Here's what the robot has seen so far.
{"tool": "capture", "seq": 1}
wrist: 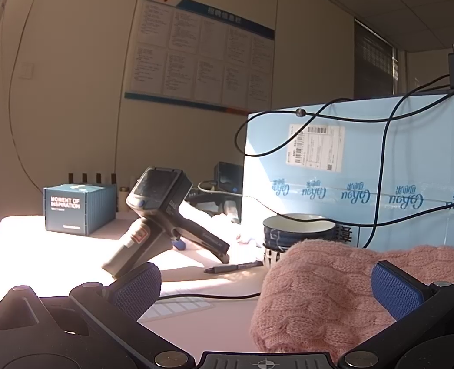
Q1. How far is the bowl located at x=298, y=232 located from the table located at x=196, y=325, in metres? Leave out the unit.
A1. 0.21

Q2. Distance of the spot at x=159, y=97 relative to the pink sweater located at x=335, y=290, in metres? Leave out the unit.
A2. 1.92

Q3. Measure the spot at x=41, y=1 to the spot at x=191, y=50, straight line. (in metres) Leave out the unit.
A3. 1.07

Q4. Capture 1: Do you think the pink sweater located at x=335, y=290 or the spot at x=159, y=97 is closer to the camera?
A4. pink sweater located at x=335, y=290

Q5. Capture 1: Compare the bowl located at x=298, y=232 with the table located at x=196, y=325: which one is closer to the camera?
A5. table

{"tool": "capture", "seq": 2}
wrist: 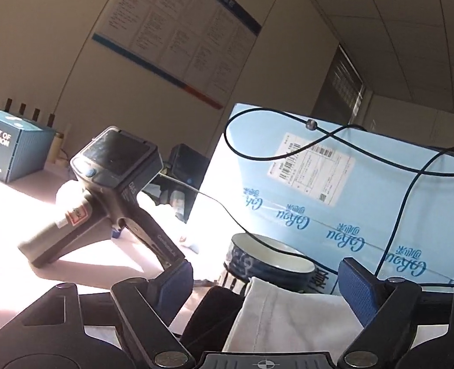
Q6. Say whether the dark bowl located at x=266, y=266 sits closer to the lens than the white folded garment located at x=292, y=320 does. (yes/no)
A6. no

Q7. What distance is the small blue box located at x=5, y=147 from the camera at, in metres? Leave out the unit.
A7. 0.44

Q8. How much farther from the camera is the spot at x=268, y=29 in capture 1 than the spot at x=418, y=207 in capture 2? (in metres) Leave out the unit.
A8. 2.07

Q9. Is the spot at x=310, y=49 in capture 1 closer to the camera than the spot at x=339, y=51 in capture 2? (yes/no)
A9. yes

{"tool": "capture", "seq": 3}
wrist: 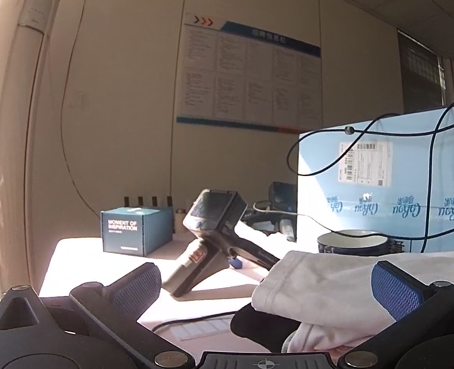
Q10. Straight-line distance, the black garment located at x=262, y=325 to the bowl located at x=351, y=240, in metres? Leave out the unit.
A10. 0.27

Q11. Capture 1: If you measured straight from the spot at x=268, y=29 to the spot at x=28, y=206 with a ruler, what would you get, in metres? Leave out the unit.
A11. 2.15

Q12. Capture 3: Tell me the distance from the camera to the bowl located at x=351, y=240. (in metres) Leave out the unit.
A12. 0.46

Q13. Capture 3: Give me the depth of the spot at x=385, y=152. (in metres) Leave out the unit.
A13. 0.47

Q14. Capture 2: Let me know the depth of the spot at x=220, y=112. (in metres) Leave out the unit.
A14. 2.39

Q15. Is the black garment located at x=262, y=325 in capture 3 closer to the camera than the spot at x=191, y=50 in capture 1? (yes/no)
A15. yes

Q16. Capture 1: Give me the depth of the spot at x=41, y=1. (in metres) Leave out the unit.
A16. 1.45

